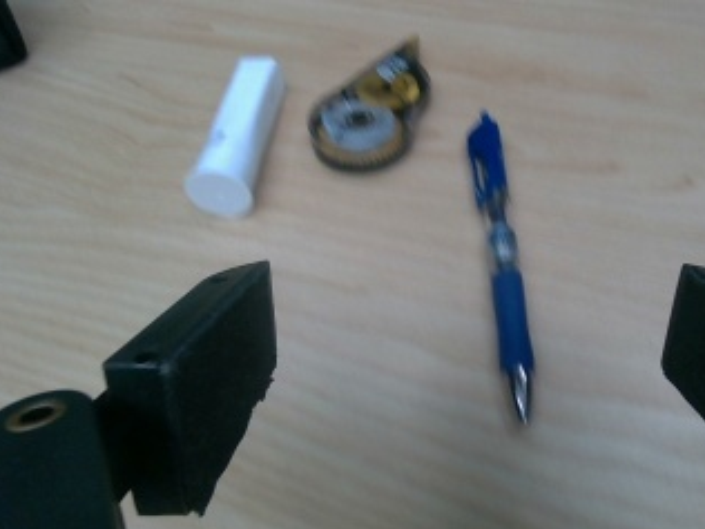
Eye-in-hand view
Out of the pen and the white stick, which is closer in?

pen

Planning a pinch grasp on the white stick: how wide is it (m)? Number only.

0.024

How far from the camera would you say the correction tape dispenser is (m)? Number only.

0.228

